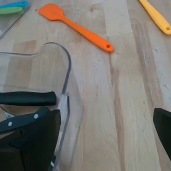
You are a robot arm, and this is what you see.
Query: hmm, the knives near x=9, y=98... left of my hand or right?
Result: I'd say left.
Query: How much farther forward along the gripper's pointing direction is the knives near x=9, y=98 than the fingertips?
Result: Close to 10.3 cm.
